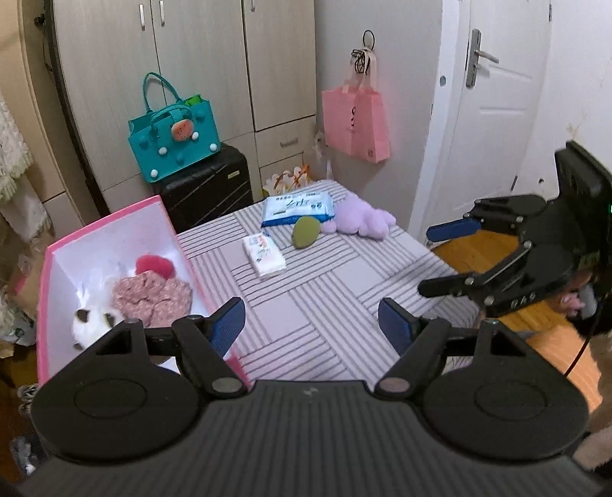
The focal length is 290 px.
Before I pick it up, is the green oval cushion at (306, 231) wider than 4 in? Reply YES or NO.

NO

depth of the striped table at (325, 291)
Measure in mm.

384 mm

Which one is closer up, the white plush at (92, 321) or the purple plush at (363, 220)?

the white plush

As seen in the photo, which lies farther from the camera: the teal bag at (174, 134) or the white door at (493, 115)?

the white door

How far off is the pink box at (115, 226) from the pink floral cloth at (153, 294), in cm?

12.5 cm

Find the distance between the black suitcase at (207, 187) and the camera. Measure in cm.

94.2 cm

